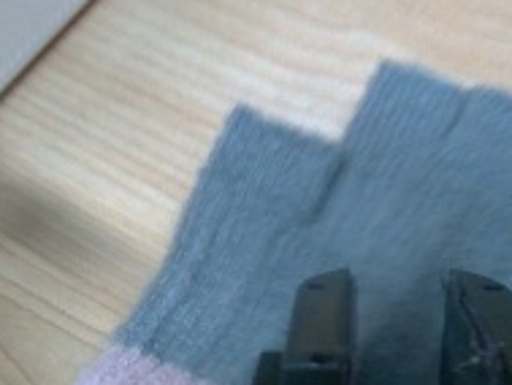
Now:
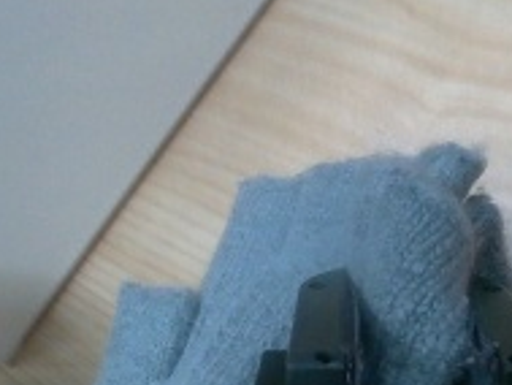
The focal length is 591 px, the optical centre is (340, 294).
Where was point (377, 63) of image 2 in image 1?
out of view
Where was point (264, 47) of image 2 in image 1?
out of view
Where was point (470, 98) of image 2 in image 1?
out of view
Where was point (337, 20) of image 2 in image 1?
out of view
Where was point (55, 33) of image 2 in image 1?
out of view
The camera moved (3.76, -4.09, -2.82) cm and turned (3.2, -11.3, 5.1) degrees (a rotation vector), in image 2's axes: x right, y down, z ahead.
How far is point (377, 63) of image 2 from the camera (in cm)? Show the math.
Match in image 1: out of view, so can't triangulate
Depth by eye ≈ 23.3 cm
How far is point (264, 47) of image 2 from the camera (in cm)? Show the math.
Match in image 1: out of view, so can't triangulate
Depth by eye ≈ 26.0 cm
